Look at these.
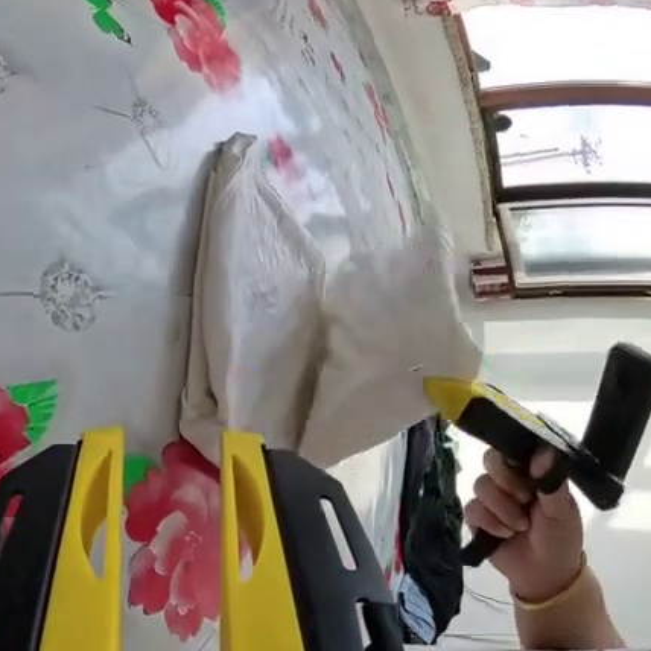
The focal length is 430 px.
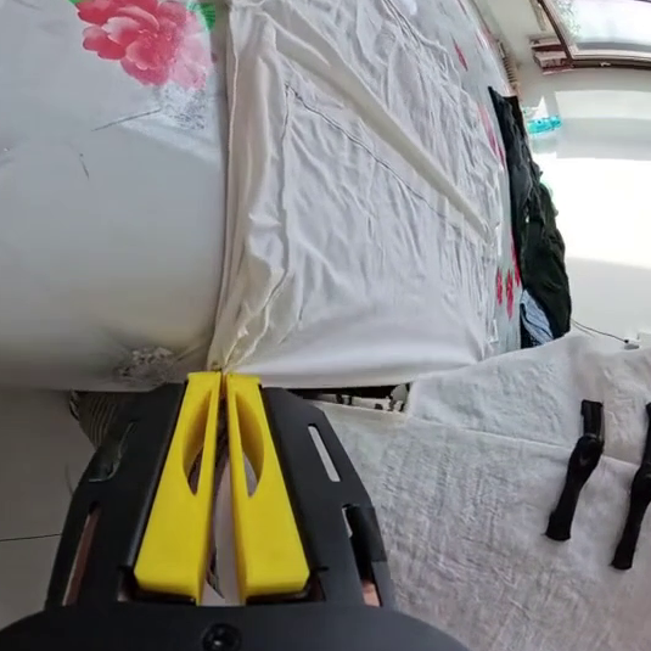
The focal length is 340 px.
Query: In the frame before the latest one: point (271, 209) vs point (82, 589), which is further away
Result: point (271, 209)
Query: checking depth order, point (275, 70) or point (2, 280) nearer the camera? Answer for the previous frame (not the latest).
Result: point (2, 280)
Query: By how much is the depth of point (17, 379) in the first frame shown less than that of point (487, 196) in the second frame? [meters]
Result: 0.429
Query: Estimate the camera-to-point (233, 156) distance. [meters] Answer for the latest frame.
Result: 0.148
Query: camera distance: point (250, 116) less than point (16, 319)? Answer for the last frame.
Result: No
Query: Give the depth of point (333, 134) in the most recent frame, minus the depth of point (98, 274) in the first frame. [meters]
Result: 0.030
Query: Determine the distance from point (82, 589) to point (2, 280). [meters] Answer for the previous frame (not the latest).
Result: 0.135
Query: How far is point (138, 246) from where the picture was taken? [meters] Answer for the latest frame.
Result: 0.111
